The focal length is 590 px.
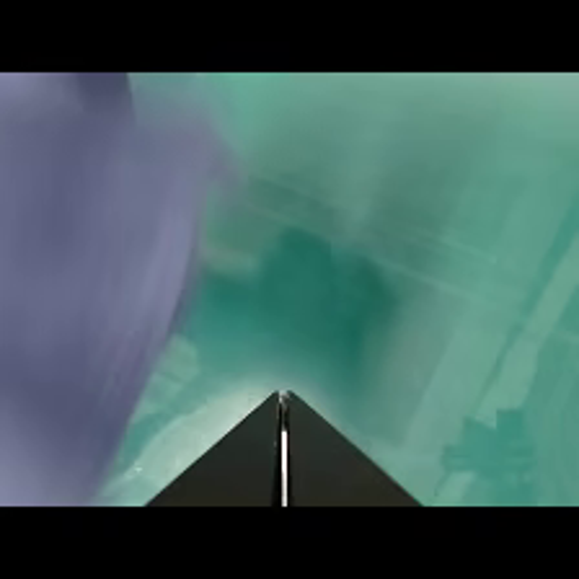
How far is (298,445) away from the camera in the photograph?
0.452 ft

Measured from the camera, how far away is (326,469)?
0.119 metres

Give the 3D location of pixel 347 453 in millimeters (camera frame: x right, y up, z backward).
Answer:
(21, -28, -126)

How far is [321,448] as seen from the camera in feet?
0.423

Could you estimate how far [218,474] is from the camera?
0.378 feet

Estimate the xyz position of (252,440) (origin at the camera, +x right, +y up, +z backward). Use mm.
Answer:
(0, -27, -132)

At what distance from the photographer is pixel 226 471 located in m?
0.116

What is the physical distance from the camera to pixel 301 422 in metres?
0.145

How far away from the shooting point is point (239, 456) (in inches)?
4.87

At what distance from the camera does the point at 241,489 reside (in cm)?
10.9

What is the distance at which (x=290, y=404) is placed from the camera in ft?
0.522
